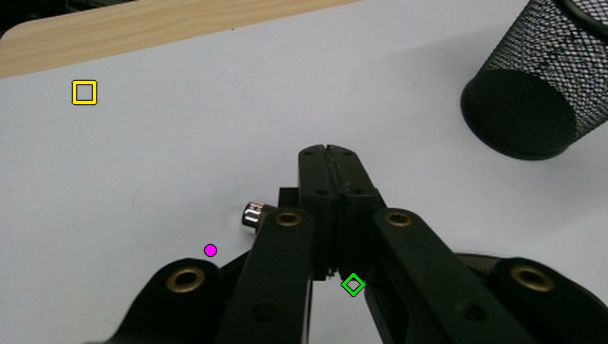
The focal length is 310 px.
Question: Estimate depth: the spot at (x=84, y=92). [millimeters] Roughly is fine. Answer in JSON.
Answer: {"value_mm": 235}

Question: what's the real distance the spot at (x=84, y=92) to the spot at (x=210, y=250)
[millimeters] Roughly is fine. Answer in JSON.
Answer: {"value_mm": 162}

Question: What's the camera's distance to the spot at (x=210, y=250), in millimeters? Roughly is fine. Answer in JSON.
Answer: {"value_mm": 186}

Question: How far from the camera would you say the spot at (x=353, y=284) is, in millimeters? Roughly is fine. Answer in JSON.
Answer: {"value_mm": 181}

